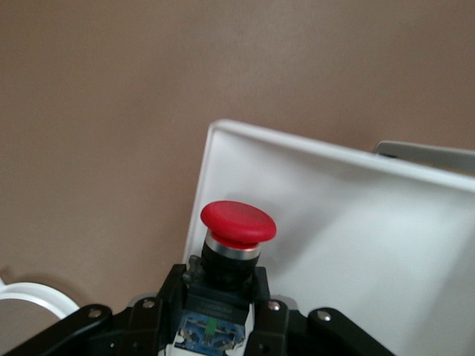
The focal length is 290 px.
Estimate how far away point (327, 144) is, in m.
0.322
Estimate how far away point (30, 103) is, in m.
0.330
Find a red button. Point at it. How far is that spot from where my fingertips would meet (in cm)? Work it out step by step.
Where the fingertips would meet: pixel (220, 283), depth ≈ 16.4 cm
Red button: pixel (238, 225), depth ≈ 13.5 cm
Ahead = object depth - fingertip depth = 13.5 - 16.4 = -2.9 cm
Right of the fingertips ≈ 1.0 cm
Down from the fingertips ≈ -3.8 cm
Total distance = sqrt(ahead^2 + right^2 + down^2) = sqrt((-2.9)^2 + 1.0^2 + (-3.8)^2) = 4.9 cm
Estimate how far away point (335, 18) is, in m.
0.294
